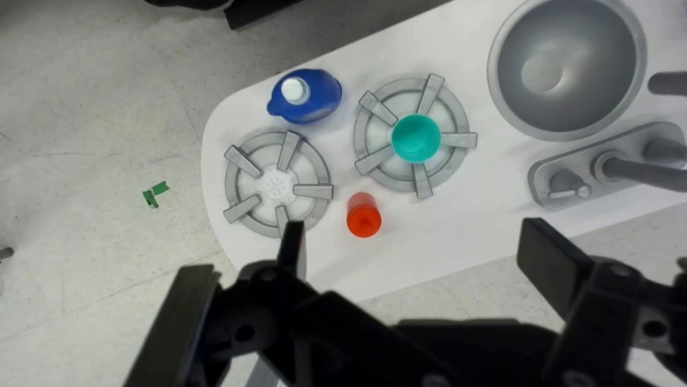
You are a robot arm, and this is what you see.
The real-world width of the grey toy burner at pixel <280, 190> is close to 5.2 inches.
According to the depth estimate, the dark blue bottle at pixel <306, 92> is 14.2 inches from the camera.
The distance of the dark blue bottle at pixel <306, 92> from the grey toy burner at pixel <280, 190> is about 6.0 inches.
